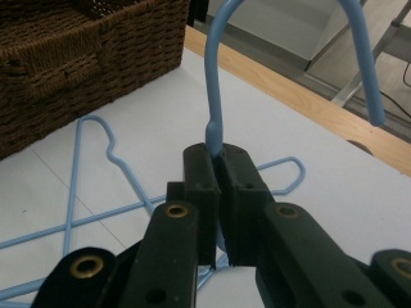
| pixel 29,26 depth | 0.43 meters |
| pixel 148,44 depth from viewpoint | 0.35 meters |
| pixel 295,21 vs pixel 238,119 farther | Pixel 295,21 |
| pixel 69,224 camera range | 0.24 meters |
| depth reading for pixel 44,163 | 0.28 meters |
| pixel 117,176 observed depth | 0.29 meters |
| direct distance pixel 44,163–pixel 117,176 | 0.08 meters |
| straight-line distance pixel 295,21 to pixel 69,224 | 1.68 meters |
